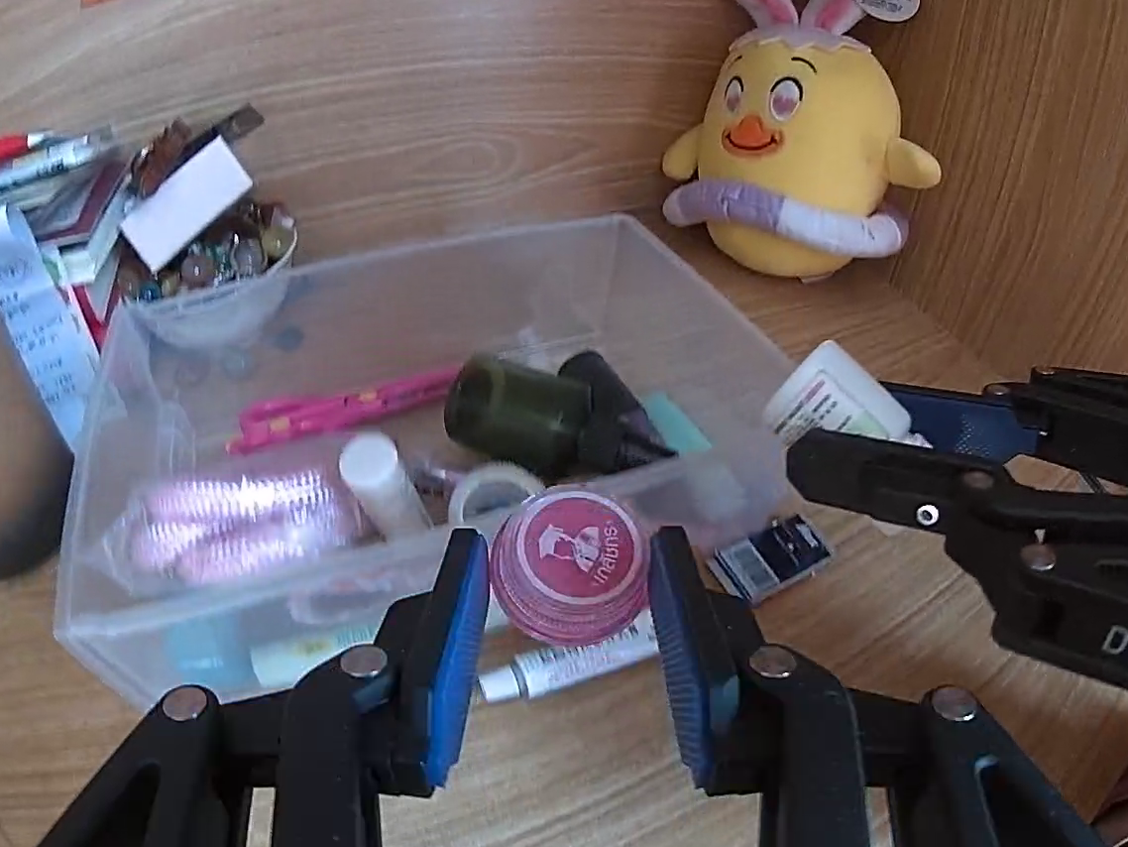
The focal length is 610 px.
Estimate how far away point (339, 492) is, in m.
0.152
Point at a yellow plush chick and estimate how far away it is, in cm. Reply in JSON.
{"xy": [794, 152], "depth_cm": 33.6}
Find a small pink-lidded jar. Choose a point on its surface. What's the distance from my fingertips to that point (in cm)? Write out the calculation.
Where the fingertips would meet: at (571, 555), depth ≈ 13.1 cm
Small pink-lidded jar: at (568, 564), depth ≈ 11.8 cm
Forward = object depth - fingertip depth = 11.8 - 13.1 = -1.3 cm
Right of the fingertips ≈ -0.1 cm
Down from the fingertips ≈ -0.1 cm
Straight-line distance = √(forward² + right² + down²) = √((-1.3)² + (-0.1)² + (-0.1)²) = 1.3 cm
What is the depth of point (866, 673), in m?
0.201
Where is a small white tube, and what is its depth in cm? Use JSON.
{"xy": [375, 474], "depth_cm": 14.2}
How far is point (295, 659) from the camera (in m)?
0.173
